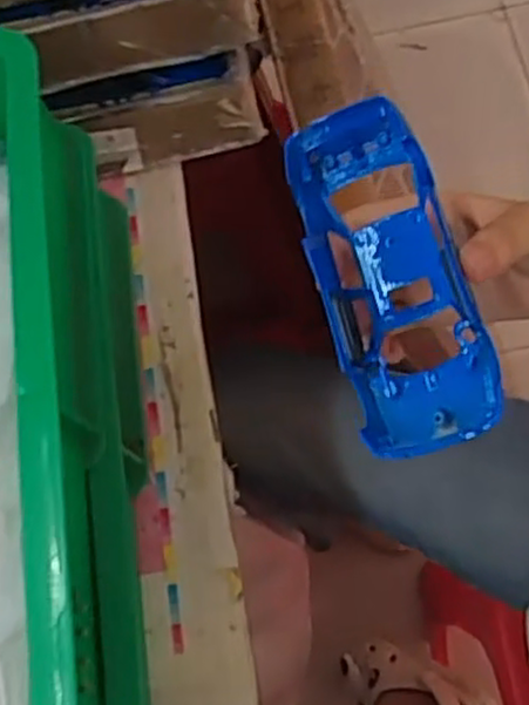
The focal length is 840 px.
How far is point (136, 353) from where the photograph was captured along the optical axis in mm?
484

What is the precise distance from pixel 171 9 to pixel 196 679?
0.35m

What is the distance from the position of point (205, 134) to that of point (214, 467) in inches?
7.80

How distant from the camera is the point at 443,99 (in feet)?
4.57

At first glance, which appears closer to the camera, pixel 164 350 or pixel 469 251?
pixel 469 251

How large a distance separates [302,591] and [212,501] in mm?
500

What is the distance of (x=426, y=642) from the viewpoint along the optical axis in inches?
43.58

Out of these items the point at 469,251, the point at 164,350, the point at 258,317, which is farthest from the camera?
the point at 258,317

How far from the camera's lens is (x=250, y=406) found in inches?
27.45

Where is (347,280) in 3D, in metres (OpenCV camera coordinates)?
(0.035, -0.030, 0.341)

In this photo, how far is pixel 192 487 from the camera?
461 mm

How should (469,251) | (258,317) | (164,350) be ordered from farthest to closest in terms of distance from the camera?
(258,317) → (164,350) → (469,251)

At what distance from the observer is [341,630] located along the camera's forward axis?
109.2 cm

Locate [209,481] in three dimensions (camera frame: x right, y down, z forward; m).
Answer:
(-0.029, 0.070, 0.461)

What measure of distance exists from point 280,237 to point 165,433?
589mm

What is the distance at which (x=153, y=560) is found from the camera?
45.2 cm

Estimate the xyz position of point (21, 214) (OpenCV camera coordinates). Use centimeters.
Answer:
(-9.9, -5.7, 35.4)

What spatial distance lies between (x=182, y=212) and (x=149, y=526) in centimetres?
18.7

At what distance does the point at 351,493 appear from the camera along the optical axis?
0.67 meters

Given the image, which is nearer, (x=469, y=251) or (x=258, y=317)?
(x=469, y=251)

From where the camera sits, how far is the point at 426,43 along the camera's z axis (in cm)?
143.8

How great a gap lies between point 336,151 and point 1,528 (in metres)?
0.20
